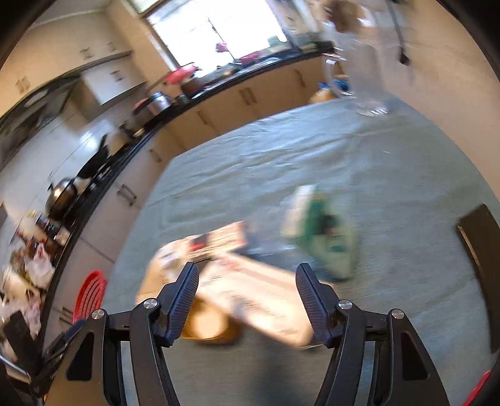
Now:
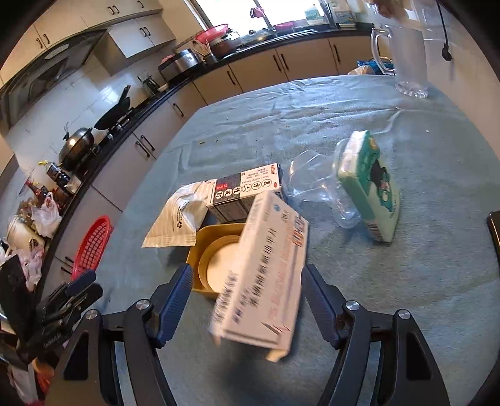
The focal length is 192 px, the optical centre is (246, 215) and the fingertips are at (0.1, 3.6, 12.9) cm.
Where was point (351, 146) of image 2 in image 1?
[297, 204]
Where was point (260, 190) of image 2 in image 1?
[228, 247]
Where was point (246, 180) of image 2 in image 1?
[216, 238]
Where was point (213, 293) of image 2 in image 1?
[201, 338]
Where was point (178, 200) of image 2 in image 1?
[160, 259]
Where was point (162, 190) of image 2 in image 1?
[146, 248]
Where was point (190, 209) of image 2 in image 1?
[172, 267]
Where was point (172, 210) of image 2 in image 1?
[156, 269]
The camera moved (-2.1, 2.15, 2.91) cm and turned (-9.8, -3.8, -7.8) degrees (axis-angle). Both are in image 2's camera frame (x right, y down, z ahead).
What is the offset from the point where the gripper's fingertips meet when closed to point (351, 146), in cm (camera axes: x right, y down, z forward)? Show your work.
Match in image 1: (297, 204)
Lens distortion: too large to triangulate
Estimated depth ~ 11.2 cm
Right of the camera ~ 7.2 cm
Down from the camera ~ -4.8 cm
Offset = (right, down, depth) - fingertips = (7.2, -4.8, 11.2) - (0.1, 3.6, 12.9) = (7.1, -8.4, -1.7) cm
Between the fingers? no
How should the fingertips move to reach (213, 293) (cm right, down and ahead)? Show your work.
Match in image 1: (201, 338)
Lens distortion: too large to triangulate
Estimated depth ~ 15.6 cm
Right of the camera ~ -2.9 cm
Down from the camera ~ 6.8 cm
Offset = (right, down, depth) - fingertips = (-2.9, 6.8, 15.6) - (0.1, 3.6, 12.9) = (-3.0, 3.2, 2.7) cm
Between the fingers? no
